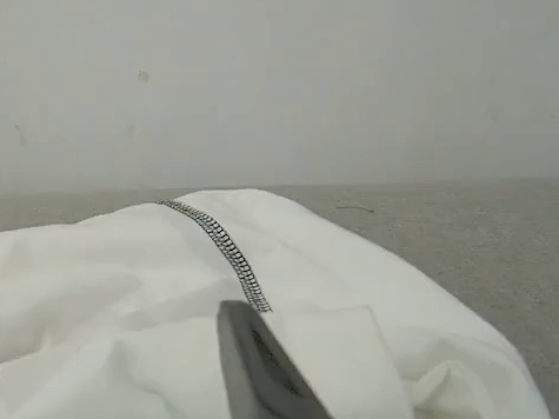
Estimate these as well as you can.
1. How far does the surface at [503, 86] lie from the point of view of this shot, in cm? Answer in a sentence.
Measured from the camera, the surface at [503, 86] is 51.7 cm away.
2. How far does the surface at [180, 2] lie from the point of view of this shot, in cm? Answer in a sentence.
Measured from the camera, the surface at [180, 2] is 45.8 cm away.
3. How far does the surface at [112, 119] lie from the point of view of this shot, in cm? Answer in a sentence.
Measured from the camera, the surface at [112, 119] is 50.7 cm away.
4. How far does the surface at [137, 88] lie from the point of view of this shot, in cm? Answer in a sentence.
Measured from the camera, the surface at [137, 88] is 49.4 cm away.
